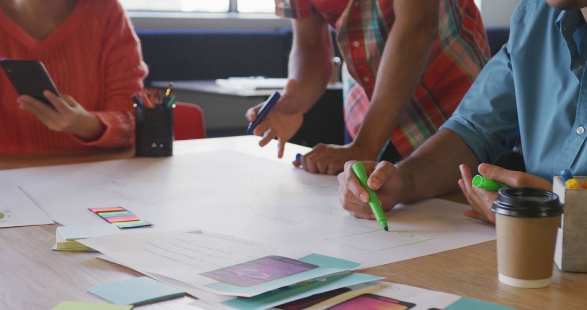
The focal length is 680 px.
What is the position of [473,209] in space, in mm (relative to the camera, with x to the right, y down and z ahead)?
(292, 88, 1104)

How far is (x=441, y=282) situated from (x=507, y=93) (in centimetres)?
61

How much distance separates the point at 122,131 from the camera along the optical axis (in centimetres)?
174

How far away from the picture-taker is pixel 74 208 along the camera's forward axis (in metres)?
1.15

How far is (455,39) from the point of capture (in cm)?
177

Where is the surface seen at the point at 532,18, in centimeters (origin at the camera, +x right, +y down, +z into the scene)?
(43, -25, 122)

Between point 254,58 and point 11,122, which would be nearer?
point 11,122

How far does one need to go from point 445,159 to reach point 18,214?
769 mm

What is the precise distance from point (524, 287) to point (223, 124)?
4.50 meters

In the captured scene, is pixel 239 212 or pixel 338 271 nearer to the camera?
pixel 338 271

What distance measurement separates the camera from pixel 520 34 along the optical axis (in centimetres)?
123

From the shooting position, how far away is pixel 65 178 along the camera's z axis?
4.60 ft

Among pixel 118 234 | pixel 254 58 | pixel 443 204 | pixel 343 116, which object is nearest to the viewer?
pixel 118 234

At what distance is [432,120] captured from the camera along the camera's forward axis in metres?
1.78

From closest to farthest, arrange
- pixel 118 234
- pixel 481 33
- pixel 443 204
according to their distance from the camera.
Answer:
pixel 118 234
pixel 443 204
pixel 481 33

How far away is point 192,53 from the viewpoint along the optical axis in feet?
16.5

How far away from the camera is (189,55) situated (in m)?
5.01

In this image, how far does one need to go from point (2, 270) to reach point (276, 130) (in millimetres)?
863

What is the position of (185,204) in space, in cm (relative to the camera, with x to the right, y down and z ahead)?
(-19, 9, 117)

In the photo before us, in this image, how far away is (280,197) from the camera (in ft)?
4.05

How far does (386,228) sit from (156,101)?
0.82m

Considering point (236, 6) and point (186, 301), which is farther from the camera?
point (236, 6)

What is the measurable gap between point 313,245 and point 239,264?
0.14 metres
